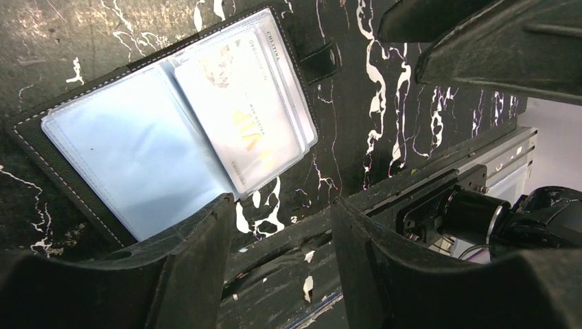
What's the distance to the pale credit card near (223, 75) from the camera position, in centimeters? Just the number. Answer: 17.0
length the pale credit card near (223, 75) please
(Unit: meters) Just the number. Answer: 0.090
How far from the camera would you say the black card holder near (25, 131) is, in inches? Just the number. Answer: 5.0
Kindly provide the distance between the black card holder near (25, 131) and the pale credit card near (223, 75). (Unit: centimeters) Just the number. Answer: 9.6
